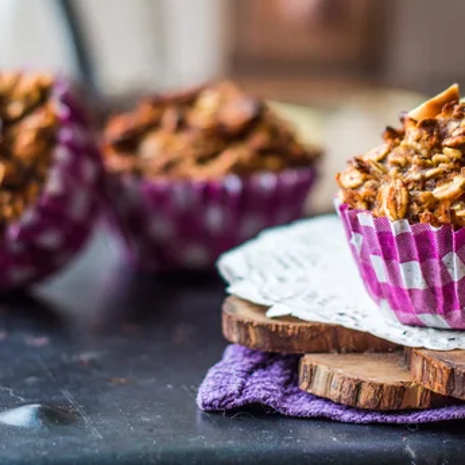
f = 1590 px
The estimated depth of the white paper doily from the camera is 424 mm.
